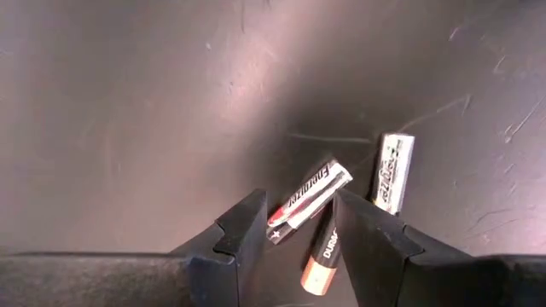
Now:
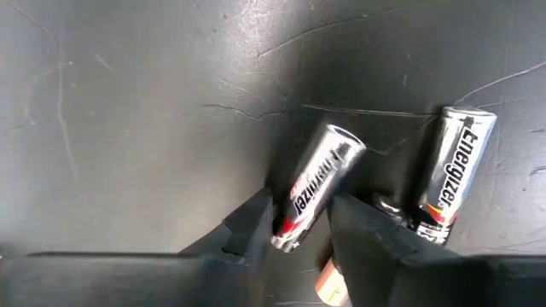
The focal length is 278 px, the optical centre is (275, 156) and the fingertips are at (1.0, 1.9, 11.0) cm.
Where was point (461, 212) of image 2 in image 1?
[401, 209]
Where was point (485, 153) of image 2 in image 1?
[412, 164]
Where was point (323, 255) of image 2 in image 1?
[307, 256]
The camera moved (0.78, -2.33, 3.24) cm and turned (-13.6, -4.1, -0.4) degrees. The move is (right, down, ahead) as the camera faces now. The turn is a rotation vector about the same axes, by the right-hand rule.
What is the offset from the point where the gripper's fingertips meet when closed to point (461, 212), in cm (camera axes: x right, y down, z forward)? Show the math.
Same point in image 1: (401, 209)
Lens distortion: small
Corrected for the turn = (401, 209) rotated by (13.6, 4.1, 0.4) degrees = (423, 144)
Shift in y = 144 - 212 = -68 px
Pixels from centre = 144 - 156 = -12 px
Depth = (focal length * move down - pixels from centre * move ahead) / shift = (278 * (-2.33) - (-12) * 3.24) / (-68) = (-647.74 - (-38.88)) / (-68) = -608.86 / (-68) = 9.0 cm
Right of the camera = (x - centre x) * depth / focal length = (461 - 275) * 9.0 / 278 = 6.0 cm
Down from the camera = (y - centre y) * depth / focal length = (212 - 156) * 9.0 / 278 = 1.8 cm
Offset = (right, down, depth) - fingertips = (6.0, 1.8, 9.0) - (1.0, 1.9, 11.0) = (5.0, -0.1, -2.0) cm
Would the fingertips close on that exact spot? no
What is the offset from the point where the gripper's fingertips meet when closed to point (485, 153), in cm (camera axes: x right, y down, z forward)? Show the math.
Same point in image 1: (412, 164)
Lens distortion: small
Corrected for the turn = (412, 164) rotated by (13.6, 4.1, 0.4) degrees = (441, 97)
Shift in y = 97 - 153 = -56 px
Pixels from centre = 97 - 156 = -59 px
Depth = (focal length * move down - pixels from centre * move ahead) / shift = (278 * (-2.33) - (-59) * 3.24) / (-56) = (-647.74 - (-191.16)) / (-56) = -456.58 / (-56) = 8.2 cm
Right of the camera = (x - centre x) * depth / focal length = (485 - 275) * 8.2 / 278 = 6.2 cm
Down from the camera = (y - centre y) * depth / focal length = (153 - 156) * 8.2 / 278 = -0.1 cm
Offset = (right, down, depth) - fingertips = (6.2, -0.1, 8.2) - (1.0, 1.9, 11.0) = (5.2, -2.0, -2.8) cm
Would the fingertips close on that exact spot? no
